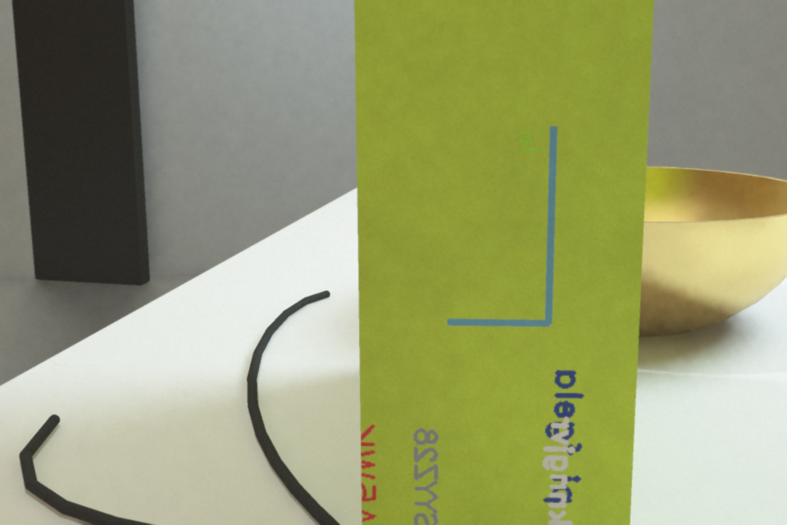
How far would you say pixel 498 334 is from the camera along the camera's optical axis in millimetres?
247

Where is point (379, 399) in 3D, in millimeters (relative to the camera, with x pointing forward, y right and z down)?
(252, -3, 32)

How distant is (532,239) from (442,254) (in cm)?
2.1

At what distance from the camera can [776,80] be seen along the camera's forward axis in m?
3.71

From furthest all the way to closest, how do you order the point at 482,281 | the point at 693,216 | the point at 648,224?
the point at 693,216 → the point at 648,224 → the point at 482,281

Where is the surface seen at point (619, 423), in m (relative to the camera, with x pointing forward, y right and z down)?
(0.250, 0.053, 0.038)

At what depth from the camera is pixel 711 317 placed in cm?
45.7

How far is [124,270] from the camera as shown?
340.0 centimetres

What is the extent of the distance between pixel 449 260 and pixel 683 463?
141mm

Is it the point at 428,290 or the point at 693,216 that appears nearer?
the point at 428,290

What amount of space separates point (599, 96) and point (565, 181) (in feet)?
0.07

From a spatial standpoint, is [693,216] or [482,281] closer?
[482,281]

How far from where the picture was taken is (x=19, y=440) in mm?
362

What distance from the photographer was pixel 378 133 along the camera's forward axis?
0.24 metres

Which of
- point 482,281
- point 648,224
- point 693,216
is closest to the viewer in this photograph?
point 482,281

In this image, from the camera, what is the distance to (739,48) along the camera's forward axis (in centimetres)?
366.7

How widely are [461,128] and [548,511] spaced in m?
0.09

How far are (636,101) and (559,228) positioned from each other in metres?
0.03

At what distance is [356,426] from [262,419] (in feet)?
0.11

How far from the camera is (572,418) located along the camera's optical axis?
250 mm

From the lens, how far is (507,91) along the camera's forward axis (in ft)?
0.77

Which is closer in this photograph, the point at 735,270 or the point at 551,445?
the point at 551,445

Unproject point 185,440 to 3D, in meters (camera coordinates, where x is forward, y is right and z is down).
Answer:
(0.362, -0.071, 0.060)
